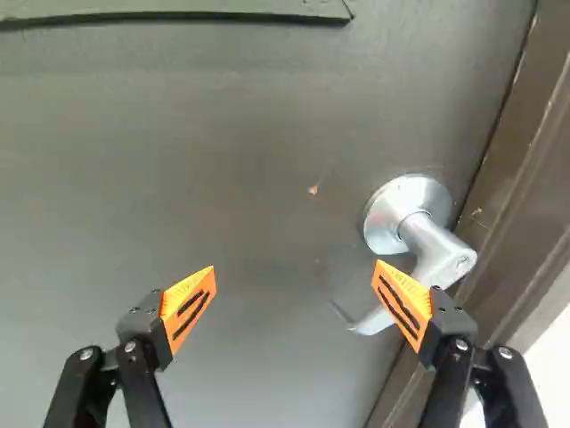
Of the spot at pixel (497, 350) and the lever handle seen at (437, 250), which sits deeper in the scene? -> The lever handle seen at (437, 250), it's more distant.
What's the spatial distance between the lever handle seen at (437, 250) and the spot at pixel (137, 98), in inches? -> Straight line: 8.9 inches.
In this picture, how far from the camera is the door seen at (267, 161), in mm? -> I'd say 166 millimeters.
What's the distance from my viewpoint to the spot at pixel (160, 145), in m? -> Roughly 0.151 meters.
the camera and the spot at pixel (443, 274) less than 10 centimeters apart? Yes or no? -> no
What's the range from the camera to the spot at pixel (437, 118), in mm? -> It's about 164 millimeters away.
